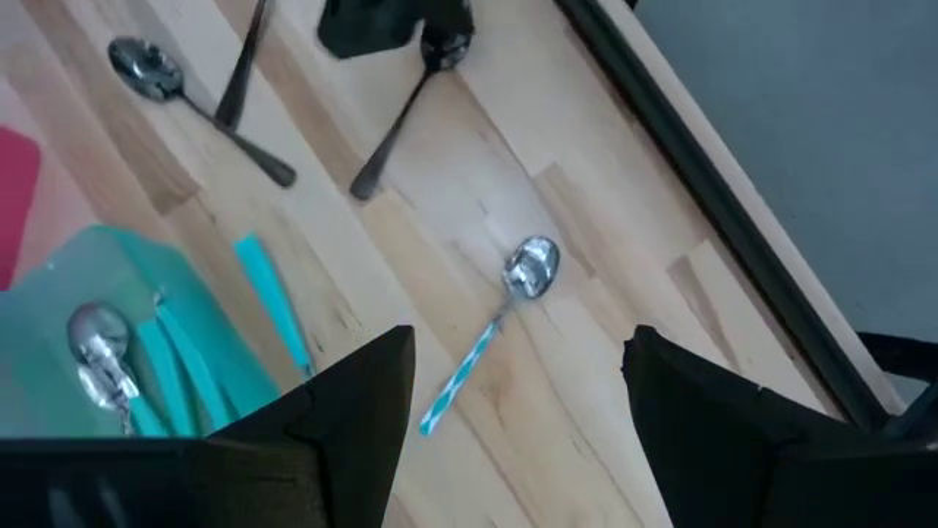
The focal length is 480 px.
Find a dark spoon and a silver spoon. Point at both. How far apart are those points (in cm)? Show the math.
Dark spoon: at (444, 44), depth ≈ 36.1 cm
Silver spoon: at (148, 71), depth ≈ 37.0 cm
Offset across the image ≈ 23.4 cm
Depth offset = 37.0 - 36.1 = 0.9 cm
Distance = √(offset across the image² + depth offset²) = √(23.4² + 0.9²) = 23.4 cm
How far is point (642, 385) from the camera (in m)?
0.093
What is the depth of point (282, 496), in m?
0.048
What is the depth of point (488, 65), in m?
0.376
